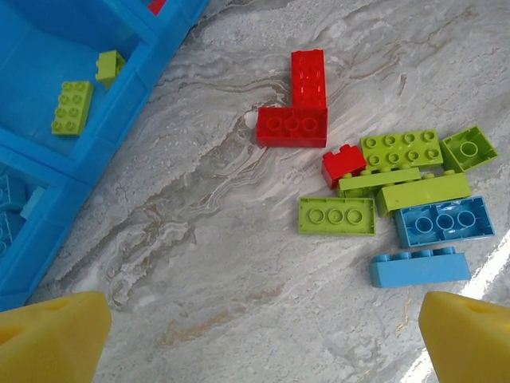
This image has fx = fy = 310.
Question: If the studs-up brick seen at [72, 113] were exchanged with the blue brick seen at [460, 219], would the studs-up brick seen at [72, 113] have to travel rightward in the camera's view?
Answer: yes

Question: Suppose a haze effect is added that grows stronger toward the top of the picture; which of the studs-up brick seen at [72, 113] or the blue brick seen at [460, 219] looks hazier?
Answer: the studs-up brick

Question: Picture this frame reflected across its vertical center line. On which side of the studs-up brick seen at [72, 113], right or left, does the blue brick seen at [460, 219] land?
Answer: left

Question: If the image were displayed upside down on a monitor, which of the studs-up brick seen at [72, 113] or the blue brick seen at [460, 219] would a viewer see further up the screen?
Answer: the blue brick

